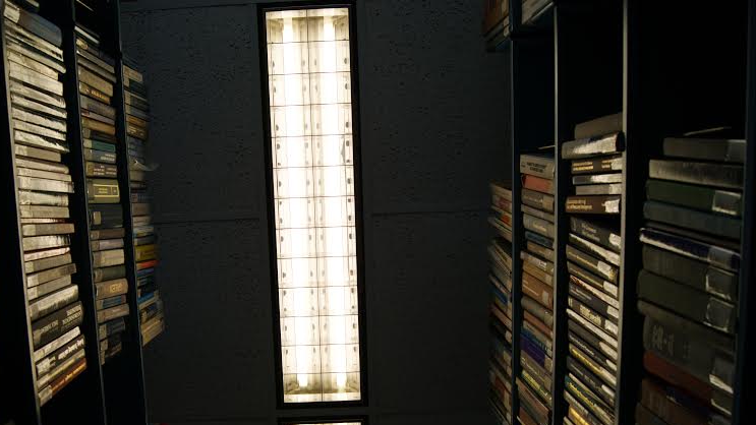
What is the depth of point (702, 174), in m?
1.149
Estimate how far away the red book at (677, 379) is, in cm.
125.4
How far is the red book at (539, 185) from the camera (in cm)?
199.0
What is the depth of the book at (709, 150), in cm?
112.3
